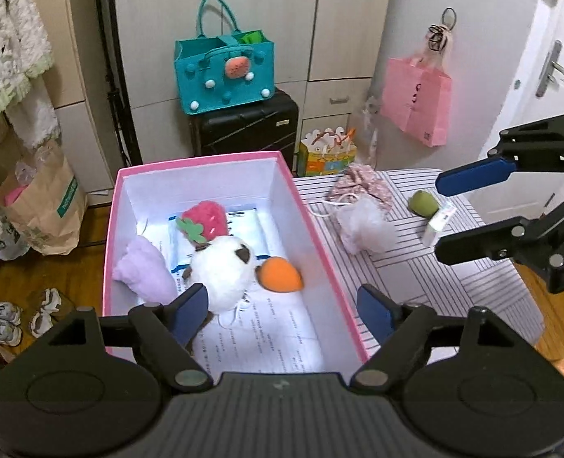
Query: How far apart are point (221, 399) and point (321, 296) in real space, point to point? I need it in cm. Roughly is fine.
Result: 26
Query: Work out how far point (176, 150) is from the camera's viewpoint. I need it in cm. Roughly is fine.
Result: 114
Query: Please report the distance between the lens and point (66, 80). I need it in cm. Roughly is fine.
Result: 81
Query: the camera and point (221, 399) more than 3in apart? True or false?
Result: false
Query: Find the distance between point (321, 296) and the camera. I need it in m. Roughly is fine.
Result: 0.30
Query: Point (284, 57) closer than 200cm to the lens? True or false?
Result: true
